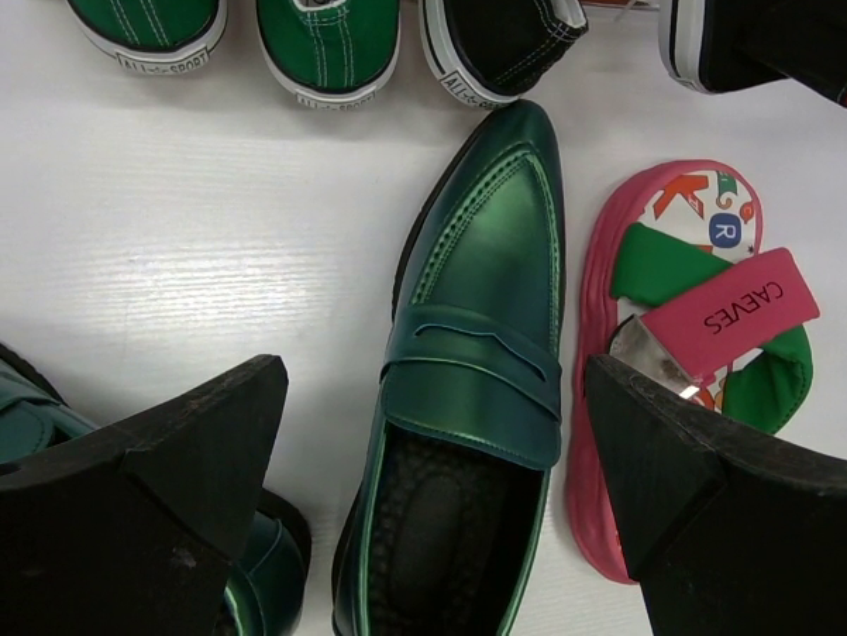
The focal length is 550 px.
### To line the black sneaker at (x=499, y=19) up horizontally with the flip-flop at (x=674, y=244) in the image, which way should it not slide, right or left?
left

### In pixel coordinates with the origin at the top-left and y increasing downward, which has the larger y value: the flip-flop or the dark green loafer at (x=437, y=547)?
the dark green loafer

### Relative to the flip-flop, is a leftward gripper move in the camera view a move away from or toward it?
away from

